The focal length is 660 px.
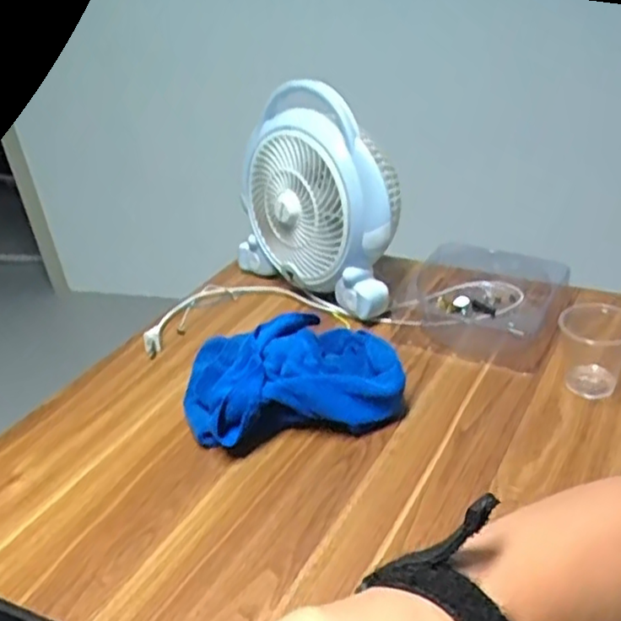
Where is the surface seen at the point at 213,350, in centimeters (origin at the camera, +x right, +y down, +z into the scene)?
(-11.1, 4.6, 76.5)

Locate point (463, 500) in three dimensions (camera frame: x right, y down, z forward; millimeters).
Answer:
(131, 162, 566)

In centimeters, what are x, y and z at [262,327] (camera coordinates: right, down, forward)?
(-4.9, 1.8, 68.9)

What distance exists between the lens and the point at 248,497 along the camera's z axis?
586 millimetres

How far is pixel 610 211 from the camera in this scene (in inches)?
24.24

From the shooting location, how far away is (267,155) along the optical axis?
861 millimetres

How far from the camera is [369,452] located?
62.5 cm

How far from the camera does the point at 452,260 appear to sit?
94.9cm

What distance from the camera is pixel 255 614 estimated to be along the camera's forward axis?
491 mm

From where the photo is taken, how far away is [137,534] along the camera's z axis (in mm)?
573

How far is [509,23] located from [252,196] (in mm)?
453

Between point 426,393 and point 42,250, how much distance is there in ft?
7.88

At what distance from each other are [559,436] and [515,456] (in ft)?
0.16

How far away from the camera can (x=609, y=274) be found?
2.498ft

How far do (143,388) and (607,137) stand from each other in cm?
53.4

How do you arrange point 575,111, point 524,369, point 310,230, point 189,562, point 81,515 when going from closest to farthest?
point 575,111 → point 189,562 → point 81,515 → point 524,369 → point 310,230

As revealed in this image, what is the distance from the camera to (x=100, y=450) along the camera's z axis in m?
0.67

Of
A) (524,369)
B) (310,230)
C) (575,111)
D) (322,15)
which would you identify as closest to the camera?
(575,111)

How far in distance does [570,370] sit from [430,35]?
1.318ft

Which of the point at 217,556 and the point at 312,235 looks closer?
the point at 217,556

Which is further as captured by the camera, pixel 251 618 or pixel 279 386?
pixel 279 386

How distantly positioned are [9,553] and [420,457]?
36.6 centimetres

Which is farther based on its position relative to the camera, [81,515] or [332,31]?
[332,31]
